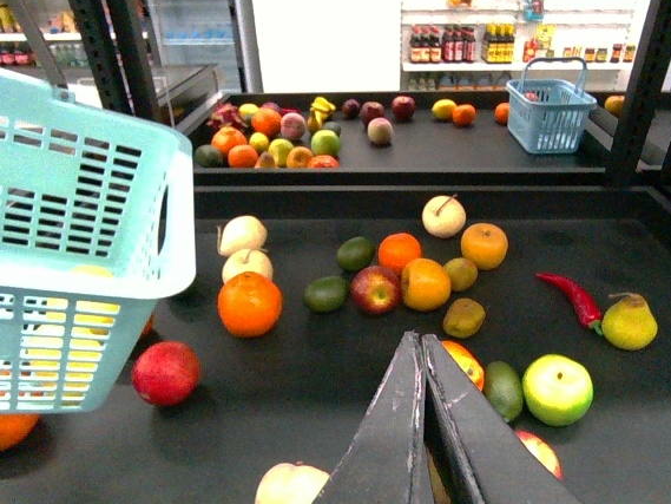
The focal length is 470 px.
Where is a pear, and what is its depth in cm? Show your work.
Pixel: (627, 320)
Edges: (611, 344), (645, 300)
Span in pixels = √((645 - 611)² + (344 - 300)²) = 56 px
Actual span ≈ 8.2 cm
Depth = focal length · actual span / span in pixels = 470 · 8.2 / 56 = 68.8 cm
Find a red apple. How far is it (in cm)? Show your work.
Pixel: (375, 288)
Edges: (359, 272), (394, 308)
Span in pixels = √((394 - 359)² + (308 - 272)²) = 50 px
Actual span ≈ 8.0 cm
Depth = focal length · actual span / span in pixels = 470 · 8.0 / 50 = 75.2 cm
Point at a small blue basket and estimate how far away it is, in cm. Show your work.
Pixel: (550, 115)
Edges: (509, 107), (596, 105)
Span in pixels = √((596 - 509)² + (107 - 105)²) = 87 px
Actual span ≈ 25.8 cm
Depth = focal length · actual span / span in pixels = 470 · 25.8 / 87 = 139.4 cm
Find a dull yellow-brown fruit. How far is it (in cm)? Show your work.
Pixel: (464, 318)
Edges: (448, 309), (479, 329)
Span in pixels = √((479 - 448)² + (329 - 309)²) = 37 px
Actual span ≈ 5.4 cm
Depth = focal length · actual span / span in pixels = 470 · 5.4 / 37 = 68.6 cm
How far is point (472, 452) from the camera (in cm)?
6.6
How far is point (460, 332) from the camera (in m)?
0.71
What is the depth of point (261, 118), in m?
1.51
